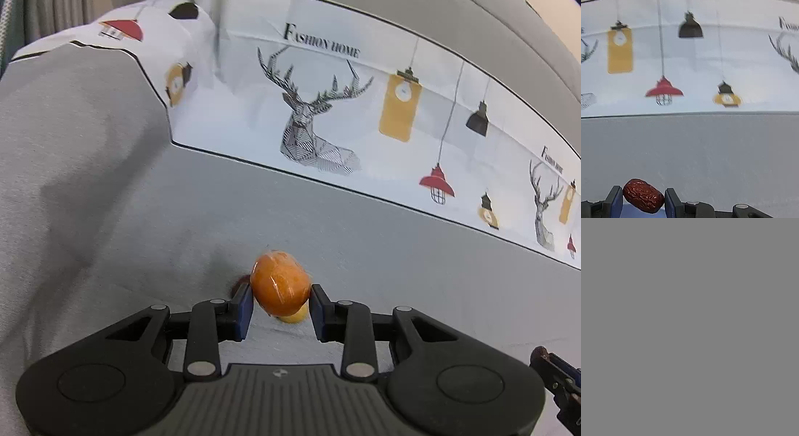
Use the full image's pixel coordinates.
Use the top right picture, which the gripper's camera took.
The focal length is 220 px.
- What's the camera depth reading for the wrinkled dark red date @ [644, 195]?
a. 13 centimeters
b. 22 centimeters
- a. 13 centimeters
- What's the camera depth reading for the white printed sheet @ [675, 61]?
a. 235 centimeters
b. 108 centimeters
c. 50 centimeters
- c. 50 centimeters
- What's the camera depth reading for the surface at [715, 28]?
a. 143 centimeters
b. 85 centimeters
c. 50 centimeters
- c. 50 centimeters
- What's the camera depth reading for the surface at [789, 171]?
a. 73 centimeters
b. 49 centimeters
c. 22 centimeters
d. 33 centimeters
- d. 33 centimeters
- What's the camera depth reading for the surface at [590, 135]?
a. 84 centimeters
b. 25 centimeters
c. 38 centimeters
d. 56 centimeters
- c. 38 centimeters
